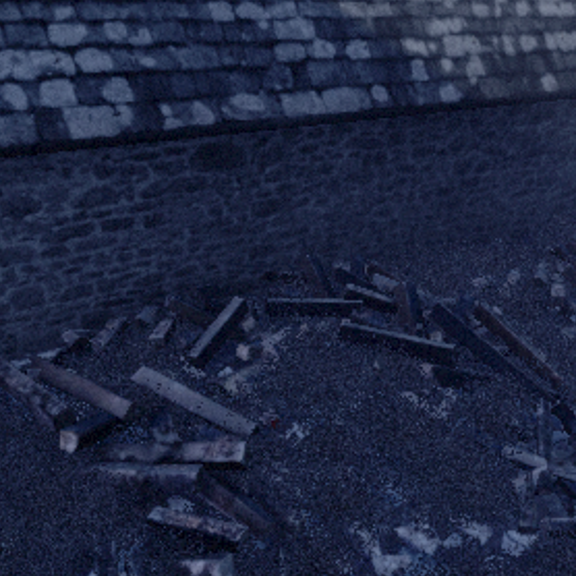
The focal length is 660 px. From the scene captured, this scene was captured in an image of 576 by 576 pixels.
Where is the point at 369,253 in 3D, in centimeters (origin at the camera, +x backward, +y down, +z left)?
(-1041, -49, -132)

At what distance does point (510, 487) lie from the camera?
22.9ft

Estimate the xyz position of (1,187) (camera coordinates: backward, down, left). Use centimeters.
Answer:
(-709, -97, 286)

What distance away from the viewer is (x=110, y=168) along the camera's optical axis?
756 centimetres

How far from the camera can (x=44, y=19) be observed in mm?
7152

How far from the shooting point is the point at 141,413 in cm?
705

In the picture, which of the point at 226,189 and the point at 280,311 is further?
the point at 280,311

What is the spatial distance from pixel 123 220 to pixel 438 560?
5.15 meters

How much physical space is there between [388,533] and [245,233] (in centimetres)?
431

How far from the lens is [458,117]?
974 cm

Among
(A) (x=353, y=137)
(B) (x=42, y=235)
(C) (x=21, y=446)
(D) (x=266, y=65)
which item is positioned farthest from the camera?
(A) (x=353, y=137)

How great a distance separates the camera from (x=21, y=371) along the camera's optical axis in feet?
26.5

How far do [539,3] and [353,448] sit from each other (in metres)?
7.71

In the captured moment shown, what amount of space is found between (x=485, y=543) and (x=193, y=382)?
12.8ft

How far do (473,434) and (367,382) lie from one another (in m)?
1.46

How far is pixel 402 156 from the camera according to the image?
31.5ft

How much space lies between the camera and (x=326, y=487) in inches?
272

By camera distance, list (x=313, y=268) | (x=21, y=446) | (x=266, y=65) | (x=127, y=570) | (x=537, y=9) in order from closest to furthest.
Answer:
(x=127, y=570) → (x=21, y=446) → (x=266, y=65) → (x=313, y=268) → (x=537, y=9)

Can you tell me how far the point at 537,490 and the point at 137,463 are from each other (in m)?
4.43

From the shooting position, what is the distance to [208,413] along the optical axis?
289 inches

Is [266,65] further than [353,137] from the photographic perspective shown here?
No

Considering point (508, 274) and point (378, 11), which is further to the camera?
point (508, 274)

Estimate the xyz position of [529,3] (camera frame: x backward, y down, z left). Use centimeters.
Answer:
(-1037, -431, -374)
